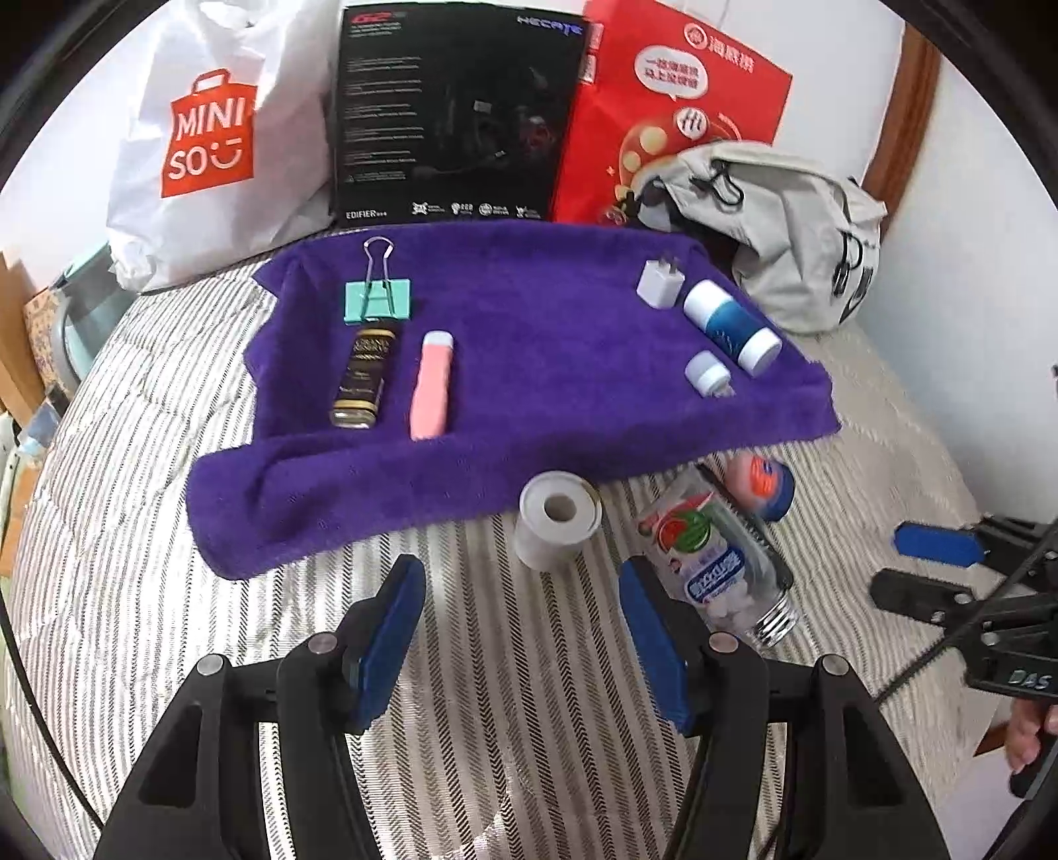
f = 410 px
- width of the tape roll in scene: 28 millimetres
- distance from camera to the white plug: 274 millimetres
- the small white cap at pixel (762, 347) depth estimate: 233 millimetres
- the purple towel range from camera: 223 millimetres
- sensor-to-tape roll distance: 150 millimetres
